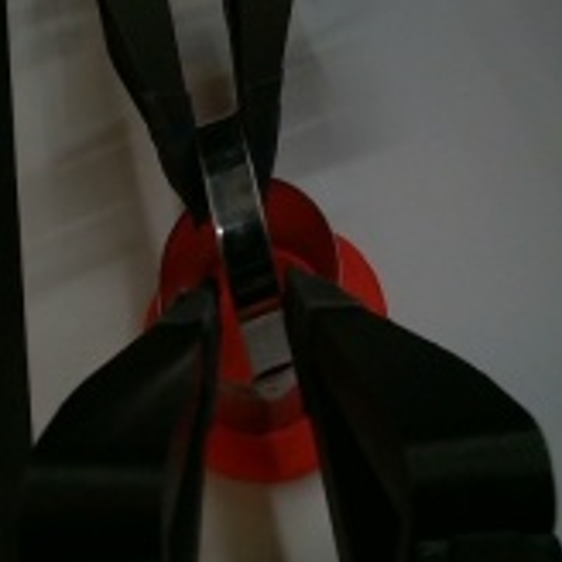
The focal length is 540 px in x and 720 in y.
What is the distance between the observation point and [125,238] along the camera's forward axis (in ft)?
0.688

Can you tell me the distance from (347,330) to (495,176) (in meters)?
0.132

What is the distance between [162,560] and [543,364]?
152mm

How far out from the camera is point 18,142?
230mm

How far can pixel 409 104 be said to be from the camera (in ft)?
0.748

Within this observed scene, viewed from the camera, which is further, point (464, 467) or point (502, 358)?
point (502, 358)

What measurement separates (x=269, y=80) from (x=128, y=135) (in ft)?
0.330

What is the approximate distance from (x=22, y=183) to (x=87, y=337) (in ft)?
0.227

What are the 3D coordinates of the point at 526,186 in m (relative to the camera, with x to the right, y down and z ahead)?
(0.091, -0.027, 0.211)

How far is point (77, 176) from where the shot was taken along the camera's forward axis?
0.729ft

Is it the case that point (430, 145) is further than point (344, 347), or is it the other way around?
point (430, 145)

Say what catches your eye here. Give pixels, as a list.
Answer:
- cutter (251, 207)

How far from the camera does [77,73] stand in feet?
0.802

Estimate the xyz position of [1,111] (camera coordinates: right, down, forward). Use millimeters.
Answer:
(-134, -61, 241)

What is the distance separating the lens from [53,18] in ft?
0.853

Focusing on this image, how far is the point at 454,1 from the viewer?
249mm

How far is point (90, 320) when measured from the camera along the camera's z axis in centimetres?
19.5

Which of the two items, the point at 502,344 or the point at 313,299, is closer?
the point at 313,299
